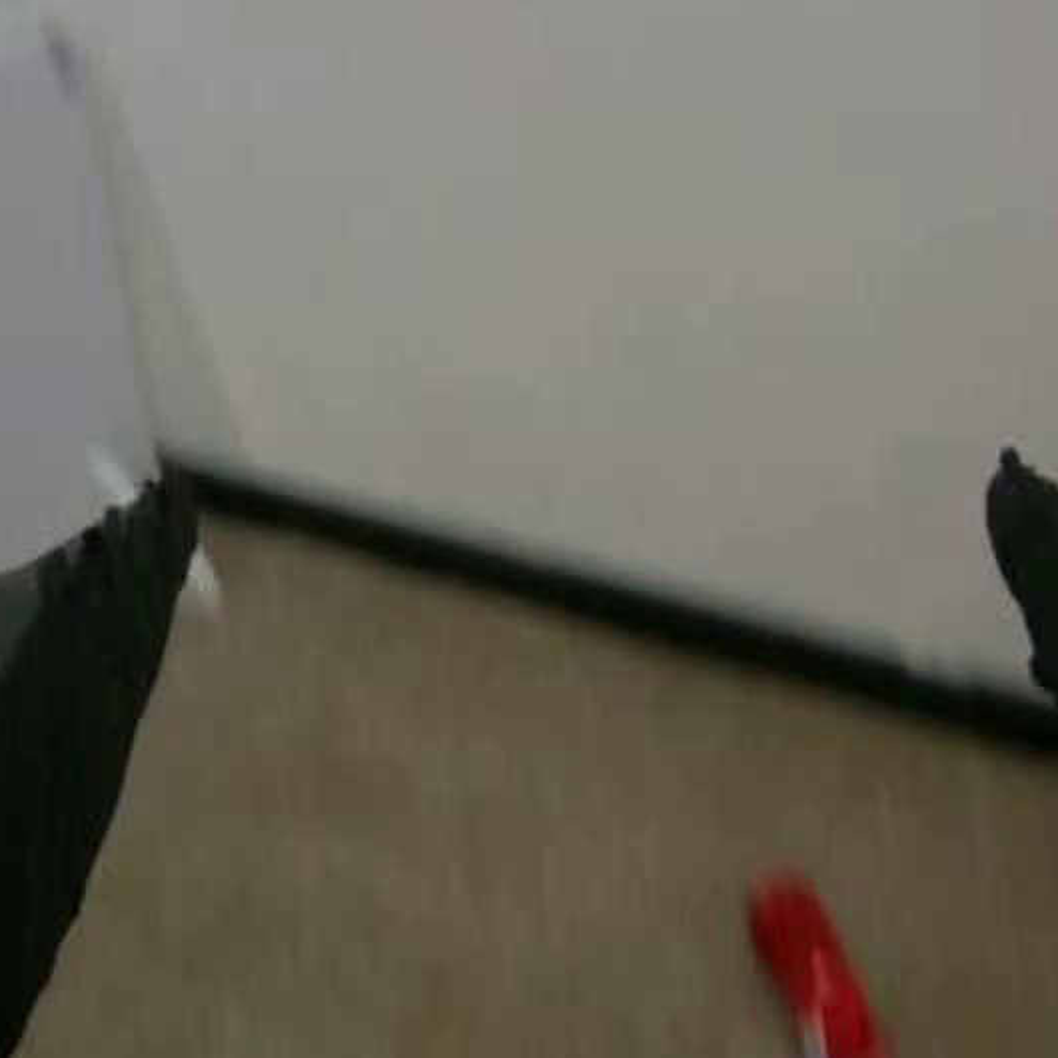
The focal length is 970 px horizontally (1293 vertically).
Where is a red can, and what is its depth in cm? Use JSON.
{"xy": [817, 987], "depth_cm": 65.5}
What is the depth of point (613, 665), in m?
0.927
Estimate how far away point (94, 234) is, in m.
0.925
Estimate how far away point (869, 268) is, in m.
0.699
